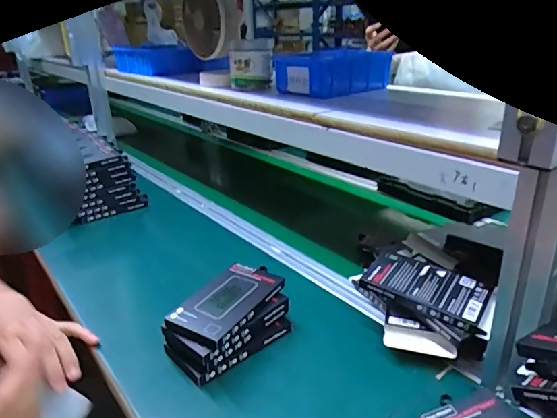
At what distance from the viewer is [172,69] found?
1074 mm

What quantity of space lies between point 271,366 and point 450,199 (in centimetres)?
50.7

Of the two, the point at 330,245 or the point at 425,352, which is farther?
the point at 330,245

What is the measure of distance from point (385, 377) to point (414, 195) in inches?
20.20

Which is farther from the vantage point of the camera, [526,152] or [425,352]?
[425,352]

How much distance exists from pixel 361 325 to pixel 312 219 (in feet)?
3.258

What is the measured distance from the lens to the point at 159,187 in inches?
36.72

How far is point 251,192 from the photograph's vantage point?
1.537 m

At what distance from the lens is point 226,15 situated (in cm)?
80.7

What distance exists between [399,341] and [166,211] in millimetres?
635

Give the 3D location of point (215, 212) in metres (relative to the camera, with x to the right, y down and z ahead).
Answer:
(-0.132, 0.008, 0.941)

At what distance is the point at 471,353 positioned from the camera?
0.472m

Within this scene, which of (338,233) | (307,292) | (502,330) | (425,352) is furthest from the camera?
(338,233)

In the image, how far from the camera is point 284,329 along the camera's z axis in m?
0.545

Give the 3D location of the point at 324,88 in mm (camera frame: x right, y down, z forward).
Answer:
(74, -194, 726)

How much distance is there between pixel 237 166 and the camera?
1.476 m

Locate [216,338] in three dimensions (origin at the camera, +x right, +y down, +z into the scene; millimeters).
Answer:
(-64, 134, 467)

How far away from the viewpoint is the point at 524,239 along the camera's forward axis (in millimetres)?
387

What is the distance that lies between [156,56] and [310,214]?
0.740 m

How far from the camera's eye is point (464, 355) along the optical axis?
47.9cm

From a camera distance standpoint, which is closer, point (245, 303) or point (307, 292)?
point (245, 303)

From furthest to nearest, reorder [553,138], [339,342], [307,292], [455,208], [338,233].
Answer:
[338,233], [455,208], [307,292], [339,342], [553,138]

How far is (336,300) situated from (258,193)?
3.037ft
